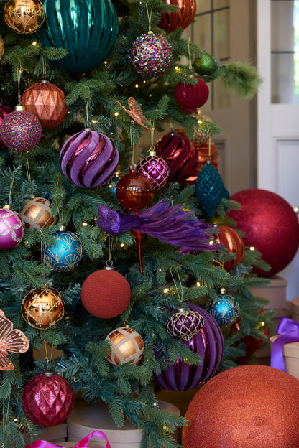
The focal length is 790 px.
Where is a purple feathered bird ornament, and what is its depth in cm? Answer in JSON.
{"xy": [159, 226], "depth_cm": 142.9}
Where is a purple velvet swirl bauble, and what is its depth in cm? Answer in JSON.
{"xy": [203, 349], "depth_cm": 149.2}
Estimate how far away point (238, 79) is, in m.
1.77
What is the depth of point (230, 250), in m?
1.69
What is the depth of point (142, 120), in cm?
145.0
